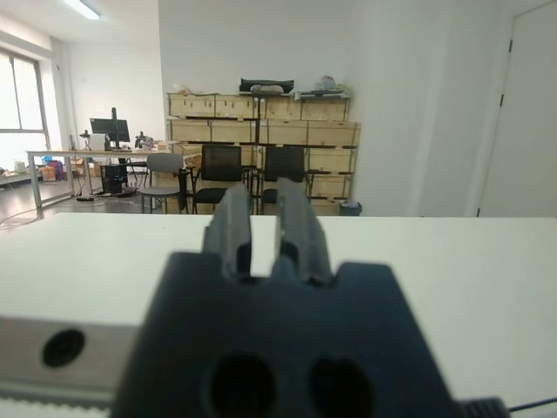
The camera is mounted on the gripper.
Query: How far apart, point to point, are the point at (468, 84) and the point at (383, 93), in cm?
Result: about 63.1 cm
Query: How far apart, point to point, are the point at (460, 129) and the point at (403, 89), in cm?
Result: about 58.0 cm
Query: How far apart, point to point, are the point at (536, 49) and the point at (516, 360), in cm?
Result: about 240.5 cm
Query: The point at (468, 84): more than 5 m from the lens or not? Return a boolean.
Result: false
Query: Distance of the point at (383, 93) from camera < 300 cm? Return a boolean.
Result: true
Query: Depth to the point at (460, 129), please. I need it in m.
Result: about 2.100 m
